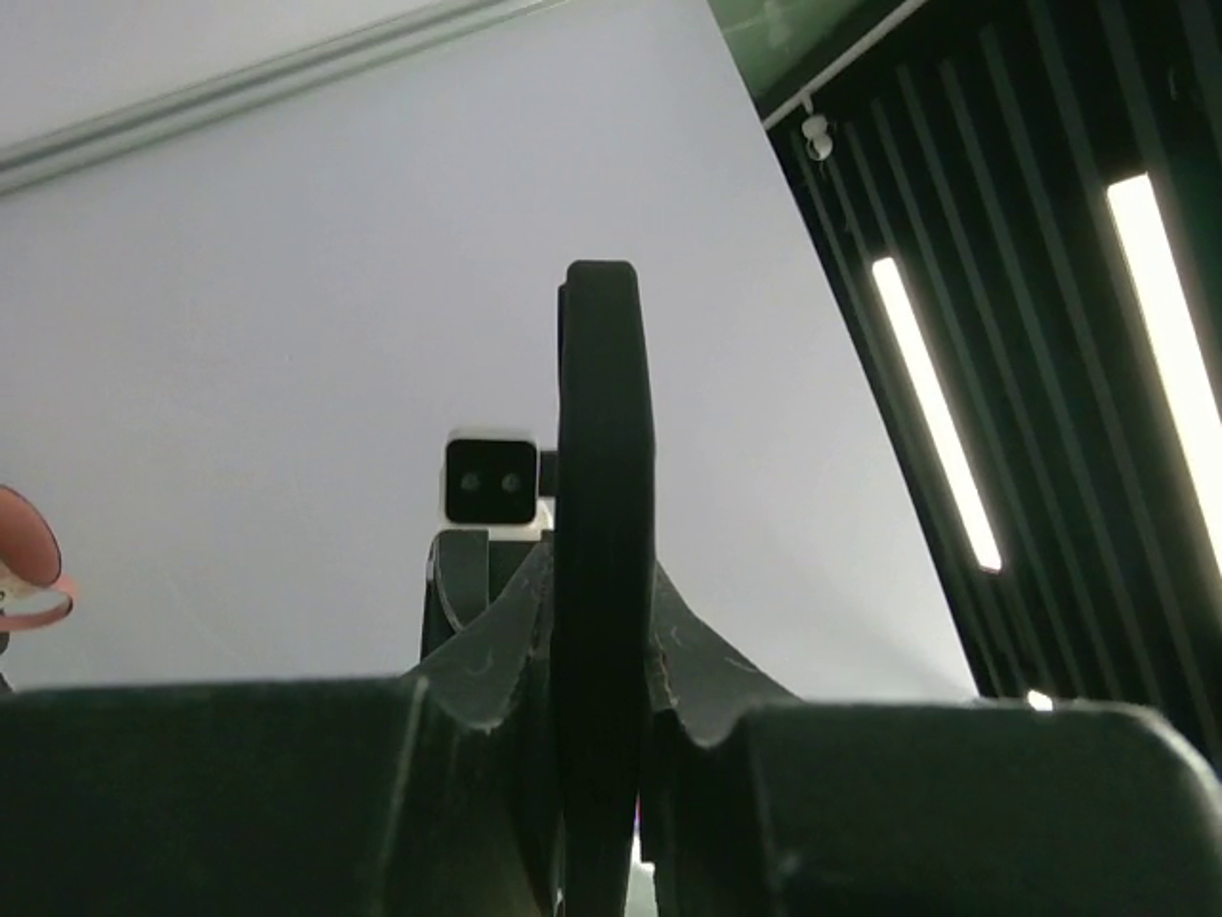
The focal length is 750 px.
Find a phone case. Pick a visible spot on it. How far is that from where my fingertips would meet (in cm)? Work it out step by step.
Where the fingertips would meet: at (604, 562), depth ≈ 14.9 cm
Phone case: at (602, 574), depth ≈ 8.7 cm
Forward = object depth − fingertip depth = 8.7 − 14.9 = -6.2 cm
Right of the fingertips ≈ 0.1 cm
Down from the fingertips ≈ -0.7 cm
Straight-line distance = √(forward² + right² + down²) = √((-6.2)² + 0.1² + (-0.7)²) = 6.2 cm
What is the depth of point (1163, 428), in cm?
187.0
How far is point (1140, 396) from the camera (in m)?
1.928
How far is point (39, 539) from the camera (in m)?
0.572
